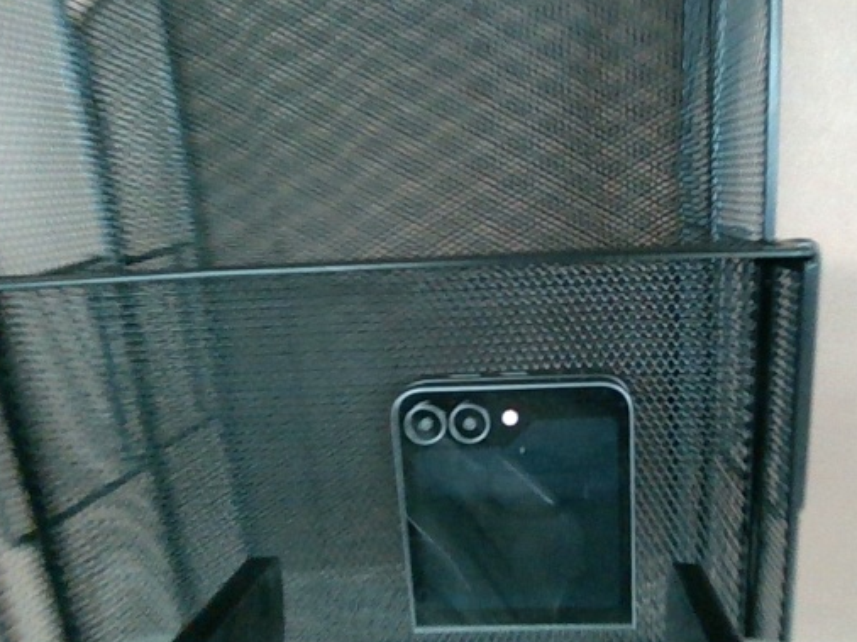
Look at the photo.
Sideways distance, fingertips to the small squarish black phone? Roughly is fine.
1 centimetre to the right
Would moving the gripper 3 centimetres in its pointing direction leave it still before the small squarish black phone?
yes
